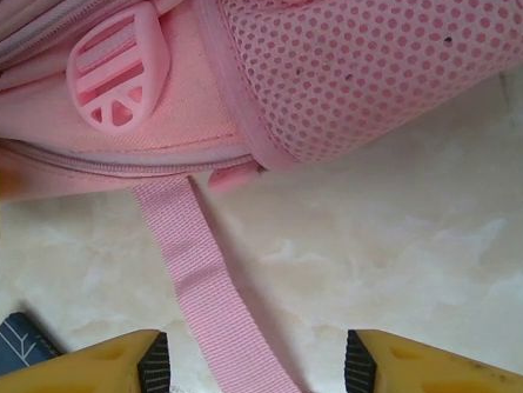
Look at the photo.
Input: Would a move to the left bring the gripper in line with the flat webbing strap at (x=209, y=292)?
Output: Yes.
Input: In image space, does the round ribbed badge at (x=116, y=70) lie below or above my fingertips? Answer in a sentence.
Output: In the frame, the round ribbed badge at (x=116, y=70) is above the fingertips.
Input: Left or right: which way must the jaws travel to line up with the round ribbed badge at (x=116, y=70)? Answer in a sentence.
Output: The lateral correction needed for the round ribbed badge at (x=116, y=70) is to the left.
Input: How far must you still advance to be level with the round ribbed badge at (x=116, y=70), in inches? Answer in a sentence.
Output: Moving straight along its axis, the tool tip reaches the level of the round ribbed badge at (x=116, y=70) after 2.6 inches.
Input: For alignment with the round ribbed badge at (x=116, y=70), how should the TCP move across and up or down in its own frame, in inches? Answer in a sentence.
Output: To line the gripper up with the round ribbed badge at (x=116, y=70) in its own frame, it should move 1.6 inches to the left and 1.7 inches up.
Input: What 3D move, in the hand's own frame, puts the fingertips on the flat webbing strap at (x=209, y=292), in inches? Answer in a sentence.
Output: The hand-frame displacement from the fingertips to the flat webbing strap at (x=209, y=292) is 0.7 inches to the left, 1.7 inches down and 2.8 inches forward.
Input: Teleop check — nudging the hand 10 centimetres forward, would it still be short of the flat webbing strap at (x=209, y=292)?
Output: No.
